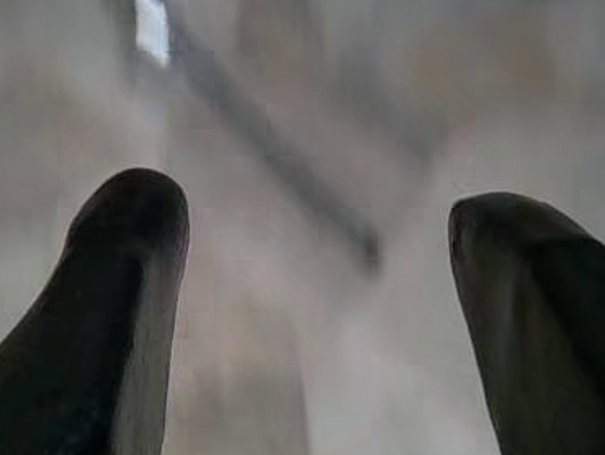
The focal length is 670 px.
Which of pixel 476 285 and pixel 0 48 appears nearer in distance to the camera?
pixel 476 285

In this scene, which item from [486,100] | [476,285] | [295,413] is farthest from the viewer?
[486,100]

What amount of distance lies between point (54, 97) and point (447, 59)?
52.6 centimetres

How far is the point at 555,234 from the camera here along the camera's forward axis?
80 millimetres

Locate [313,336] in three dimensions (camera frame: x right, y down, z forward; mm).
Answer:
(10, 120, 742)

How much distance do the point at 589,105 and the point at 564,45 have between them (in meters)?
0.083

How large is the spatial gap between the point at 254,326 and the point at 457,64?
410 millimetres

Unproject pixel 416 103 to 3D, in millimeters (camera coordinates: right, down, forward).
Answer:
(140, -154, 819)

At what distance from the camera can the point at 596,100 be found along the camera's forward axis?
0.818 meters

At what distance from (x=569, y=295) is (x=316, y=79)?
31.13 inches

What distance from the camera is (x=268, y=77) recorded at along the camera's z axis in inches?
33.20

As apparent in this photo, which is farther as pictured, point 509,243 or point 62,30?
point 62,30

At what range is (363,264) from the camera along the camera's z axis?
2.509 ft

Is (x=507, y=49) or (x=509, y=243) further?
(x=507, y=49)

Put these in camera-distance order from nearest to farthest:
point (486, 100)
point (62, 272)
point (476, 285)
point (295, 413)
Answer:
point (62, 272)
point (476, 285)
point (295, 413)
point (486, 100)

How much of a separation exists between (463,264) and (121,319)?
56 millimetres

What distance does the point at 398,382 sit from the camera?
28.23 inches

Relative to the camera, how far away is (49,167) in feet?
2.778

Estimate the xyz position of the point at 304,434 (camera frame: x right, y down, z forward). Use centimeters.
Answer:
(0.1, 21.8, 71.4)

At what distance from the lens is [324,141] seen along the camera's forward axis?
32.03 inches

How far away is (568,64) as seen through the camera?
0.824m

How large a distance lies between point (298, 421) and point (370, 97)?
1.294 ft

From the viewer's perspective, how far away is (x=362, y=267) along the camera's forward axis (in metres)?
0.763
